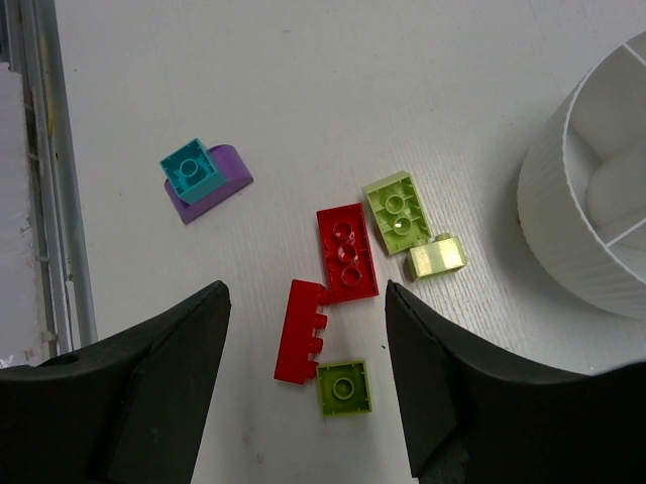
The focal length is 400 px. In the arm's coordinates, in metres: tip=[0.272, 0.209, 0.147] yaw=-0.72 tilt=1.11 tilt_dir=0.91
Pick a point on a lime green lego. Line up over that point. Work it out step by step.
Lime green lego: at (344, 393)
Where the gripper would land: (335, 313)
Error right in the picture ≈ 0.007 m
Error up in the picture ≈ -0.052 m
Picture right, in the arm's axes = (cos(yaw), sin(yaw)) = (cos(-0.72), sin(-0.72)) = (0.752, -0.659)
Picture up, in the arm's axes = (-sin(yaw), cos(yaw)) = (0.659, 0.752)
Move = error right · picture right + error up · picture up = 0.007 · (0.752, -0.659) + (-0.052) · (0.659, 0.752) = (-0.029, -0.044) m
Target = tip + move = (0.272, 0.209) + (-0.029, -0.044) = (0.243, 0.165) m
Distance to move = √((-0.029)² + (-0.044)²) = 0.053 m
Lined up before moving (within 0.02 m)? 0.053 ≥ 0.02, so no
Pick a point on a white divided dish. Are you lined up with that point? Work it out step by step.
White divided dish: at (581, 182)
Where the gripper would land: (335, 313)
Error right in the picture ≈ 0.160 m
Error up in the picture ≈ 0.080 m
Picture right, in the arm's axes = (cos(yaw), sin(yaw)) = (cos(-0.72), sin(-0.72)) = (0.752, -0.659)
Picture up, in the arm's axes = (-sin(yaw), cos(yaw)) = (0.659, 0.752)
Move = error right · picture right + error up · picture up = 0.160 · (0.752, -0.659) + 0.080 · (0.659, 0.752) = (0.173, -0.045) m
Target = tip + move = (0.272, 0.209) + (0.173, -0.045) = (0.445, 0.164) m
Distance to move = √(0.173² + (-0.045)²) = 0.179 m
Lined up (within 0.02 m)? 0.179 ≥ 0.02, so no
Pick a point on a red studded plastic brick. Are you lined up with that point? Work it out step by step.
Red studded plastic brick: at (341, 224)
Where the gripper would land: (335, 313)
Error right in the picture ≈ 0.006 m
Error up in the picture ≈ 0.058 m
Picture right, in the arm's axes = (cos(yaw), sin(yaw)) = (cos(-0.72), sin(-0.72)) = (0.752, -0.659)
Picture up, in the arm's axes = (-sin(yaw), cos(yaw)) = (0.659, 0.752)
Move = error right · picture right + error up · picture up = 0.006 · (0.752, -0.659) + 0.058 · (0.659, 0.752) = (0.043, 0.040) m
Target = tip + move = (0.272, 0.209) + (0.043, 0.040) = (0.315, 0.249) m
Distance to move = √(0.043² + 0.040²) = 0.059 m
Lined up (within 0.02 m)? 0.059 ≥ 0.02, so no
